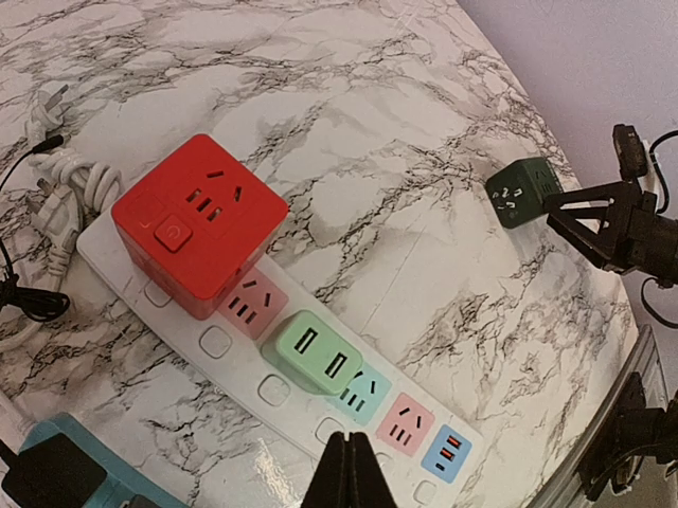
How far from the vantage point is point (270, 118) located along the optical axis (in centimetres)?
27.2

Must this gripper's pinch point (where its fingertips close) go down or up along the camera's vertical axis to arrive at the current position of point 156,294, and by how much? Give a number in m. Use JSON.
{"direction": "up", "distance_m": 0.035}

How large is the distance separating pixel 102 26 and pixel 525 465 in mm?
579

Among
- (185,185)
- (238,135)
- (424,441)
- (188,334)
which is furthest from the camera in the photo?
(238,135)

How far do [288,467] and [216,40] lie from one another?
355 mm

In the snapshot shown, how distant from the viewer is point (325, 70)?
1.020 feet

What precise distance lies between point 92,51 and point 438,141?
13.53 inches

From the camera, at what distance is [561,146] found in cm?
46.8

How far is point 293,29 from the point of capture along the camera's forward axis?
314 millimetres

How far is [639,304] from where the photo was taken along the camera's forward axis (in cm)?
44.0

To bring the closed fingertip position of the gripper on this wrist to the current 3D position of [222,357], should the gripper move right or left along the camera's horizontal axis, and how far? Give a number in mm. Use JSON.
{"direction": "left", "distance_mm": 68}

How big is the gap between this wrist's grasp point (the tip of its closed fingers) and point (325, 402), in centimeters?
10.8

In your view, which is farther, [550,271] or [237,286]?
[550,271]

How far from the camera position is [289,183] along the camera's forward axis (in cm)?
26.2

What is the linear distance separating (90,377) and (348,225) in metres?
0.21

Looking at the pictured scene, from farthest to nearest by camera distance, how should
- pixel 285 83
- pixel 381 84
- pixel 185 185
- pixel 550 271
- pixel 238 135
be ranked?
pixel 550 271
pixel 381 84
pixel 285 83
pixel 238 135
pixel 185 185

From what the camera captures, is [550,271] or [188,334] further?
[550,271]

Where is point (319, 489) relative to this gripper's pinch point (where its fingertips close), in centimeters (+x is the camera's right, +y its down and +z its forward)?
(-0.6, -0.5, -2.9)

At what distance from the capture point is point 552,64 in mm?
431

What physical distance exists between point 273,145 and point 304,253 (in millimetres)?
90

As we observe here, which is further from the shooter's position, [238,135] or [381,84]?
[381,84]

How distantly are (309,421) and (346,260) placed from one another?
11.9cm

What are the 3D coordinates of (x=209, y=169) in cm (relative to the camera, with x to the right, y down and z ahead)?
(-6.0, -4.0, 14.7)

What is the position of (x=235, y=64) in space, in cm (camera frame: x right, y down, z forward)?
(-9.7, -17.5, 27.5)

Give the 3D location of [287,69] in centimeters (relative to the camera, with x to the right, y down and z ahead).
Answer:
(-5.3, -17.6, 29.4)

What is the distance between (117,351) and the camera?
184 millimetres

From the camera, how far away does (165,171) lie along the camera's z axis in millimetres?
139
